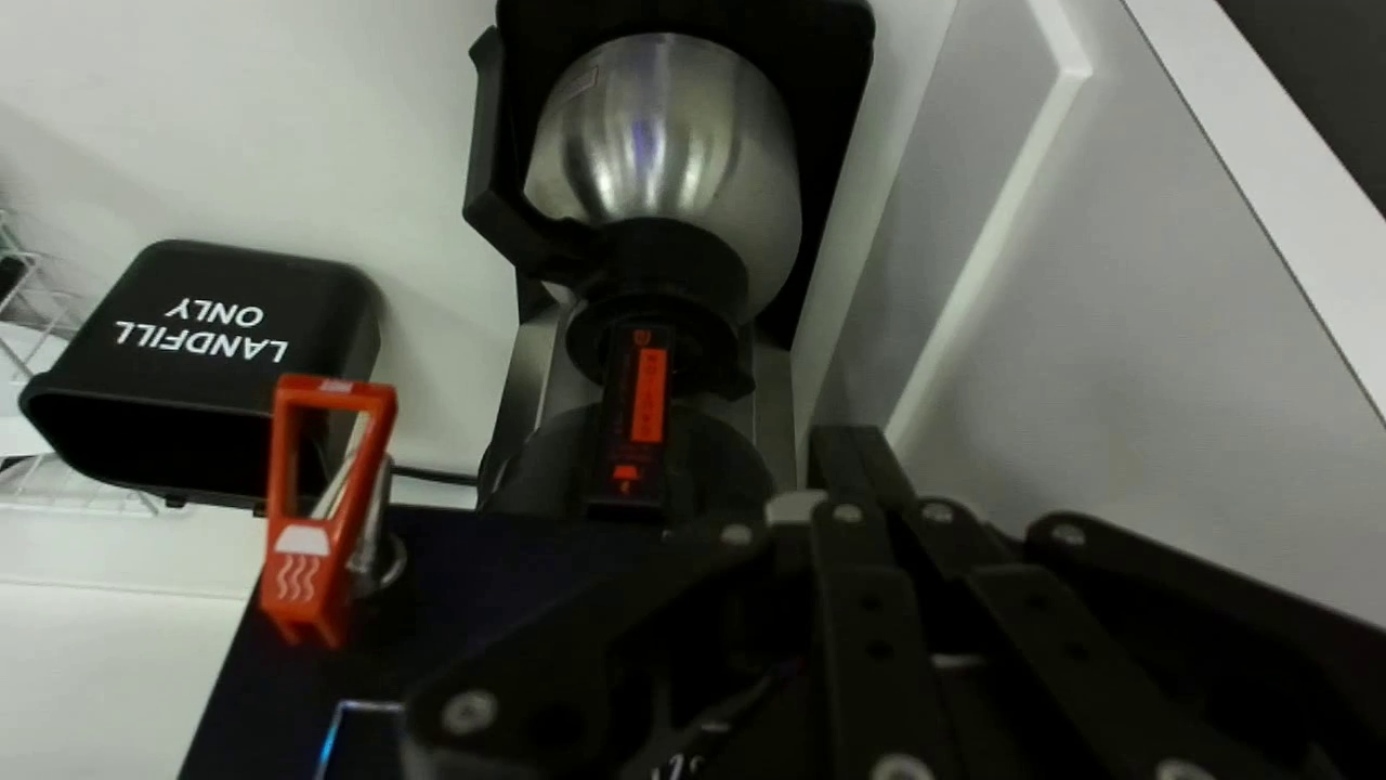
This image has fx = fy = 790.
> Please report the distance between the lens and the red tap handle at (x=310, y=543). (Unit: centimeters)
~18.7 cm.
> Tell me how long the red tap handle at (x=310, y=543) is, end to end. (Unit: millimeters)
~60 mm.
